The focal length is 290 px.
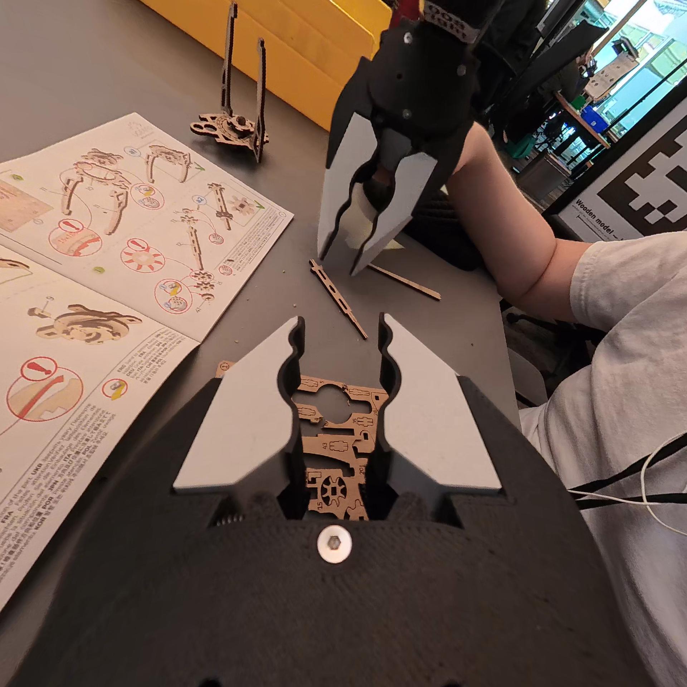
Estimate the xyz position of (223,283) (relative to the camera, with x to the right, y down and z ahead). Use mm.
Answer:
(-81, -41, 194)

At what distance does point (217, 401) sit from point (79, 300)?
115mm

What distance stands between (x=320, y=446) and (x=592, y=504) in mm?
243

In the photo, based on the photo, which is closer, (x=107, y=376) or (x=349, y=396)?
(x=107, y=376)

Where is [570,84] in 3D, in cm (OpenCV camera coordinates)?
(261.1, -296.8, 330.9)

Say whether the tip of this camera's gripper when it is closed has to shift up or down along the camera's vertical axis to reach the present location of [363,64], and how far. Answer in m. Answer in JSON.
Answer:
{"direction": "up", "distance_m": 0.175}

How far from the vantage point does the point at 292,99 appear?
348 mm

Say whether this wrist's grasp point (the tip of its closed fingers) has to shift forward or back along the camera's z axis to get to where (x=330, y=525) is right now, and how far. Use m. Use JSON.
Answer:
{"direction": "back", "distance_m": 0.100}

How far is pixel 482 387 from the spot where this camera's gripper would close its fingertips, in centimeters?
19.1

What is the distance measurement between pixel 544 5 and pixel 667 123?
163.5 centimetres

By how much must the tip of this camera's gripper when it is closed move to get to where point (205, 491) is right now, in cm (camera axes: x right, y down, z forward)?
(-3.0, 4.7, -9.0)

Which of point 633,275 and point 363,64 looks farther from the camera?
point 633,275

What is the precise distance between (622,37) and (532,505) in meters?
6.265

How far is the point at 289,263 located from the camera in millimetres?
234

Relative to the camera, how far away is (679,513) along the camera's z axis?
20.5 centimetres

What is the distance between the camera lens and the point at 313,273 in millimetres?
240

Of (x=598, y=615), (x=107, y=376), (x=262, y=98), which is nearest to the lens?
(x=598, y=615)

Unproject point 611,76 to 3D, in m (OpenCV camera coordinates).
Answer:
(3.091, -3.083, 3.327)

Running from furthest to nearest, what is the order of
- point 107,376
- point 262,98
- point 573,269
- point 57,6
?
point 573,269 > point 57,6 > point 262,98 > point 107,376

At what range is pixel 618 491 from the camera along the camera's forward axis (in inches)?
9.44

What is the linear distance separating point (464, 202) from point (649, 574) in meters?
0.366

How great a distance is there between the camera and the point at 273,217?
24.7 cm

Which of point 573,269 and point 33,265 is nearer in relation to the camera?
point 33,265

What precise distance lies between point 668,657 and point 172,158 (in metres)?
0.498

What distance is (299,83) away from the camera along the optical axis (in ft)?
1.092

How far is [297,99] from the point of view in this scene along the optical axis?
34.7cm

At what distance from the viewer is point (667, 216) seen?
1.686ft
